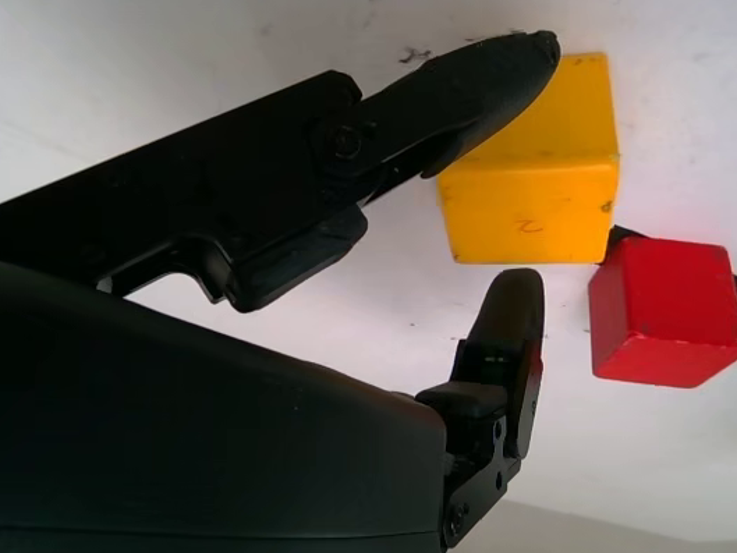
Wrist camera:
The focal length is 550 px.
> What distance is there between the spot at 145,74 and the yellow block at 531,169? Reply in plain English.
The distance from the spot at 145,74 to the yellow block at 531,169 is 14.2 cm.
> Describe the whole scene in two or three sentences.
A black robotic gripper reaches in from the left over a pale, slightly marked surface. A yellow block sits near its fingertips, partly hidden by the upper finger, and a red block lies to the right of it.
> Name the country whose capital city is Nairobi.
Nairobi is the capital of Kenya.
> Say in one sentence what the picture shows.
The picture shows a black robot gripper with its fingers open near a yellow block and a red block on a whitish surface.
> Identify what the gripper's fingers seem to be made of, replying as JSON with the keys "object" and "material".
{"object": "gripper fingers", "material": "plastic or rubber"}
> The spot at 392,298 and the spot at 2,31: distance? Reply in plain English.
distance from the spot at 392,298 to the spot at 2,31 is roughly 20.9 cm
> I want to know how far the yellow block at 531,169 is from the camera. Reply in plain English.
The yellow block at 531,169 appears at a camera distance of 14.3 cm.
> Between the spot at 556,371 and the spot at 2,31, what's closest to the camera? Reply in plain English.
Comparing how far the spot at 556,371 and the spot at 2,31 are from the camera, the nearer is the spot at 2,31.
